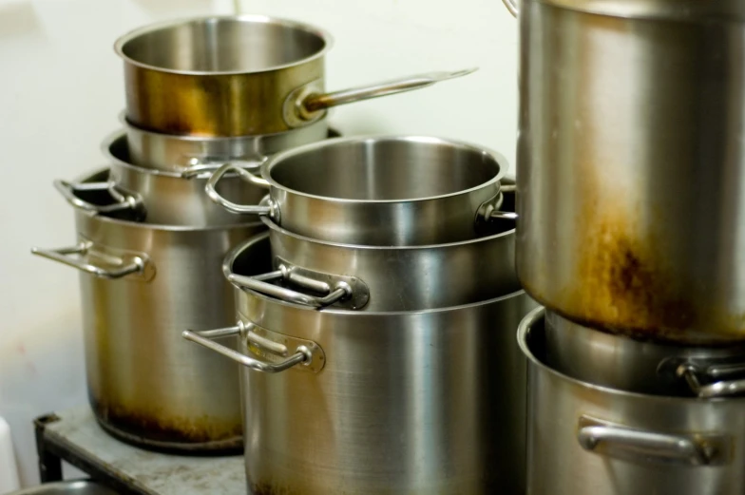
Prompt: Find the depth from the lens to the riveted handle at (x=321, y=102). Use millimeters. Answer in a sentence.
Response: The camera sees the riveted handle at (x=321, y=102) at a depth of 2258mm.

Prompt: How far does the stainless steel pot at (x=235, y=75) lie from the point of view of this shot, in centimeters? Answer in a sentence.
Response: From where the picture was taken, the stainless steel pot at (x=235, y=75) is about 220.0cm away.

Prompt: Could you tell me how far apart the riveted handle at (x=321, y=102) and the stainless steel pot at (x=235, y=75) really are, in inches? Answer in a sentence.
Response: The distance of the riveted handle at (x=321, y=102) from the stainless steel pot at (x=235, y=75) is about 4.9in.

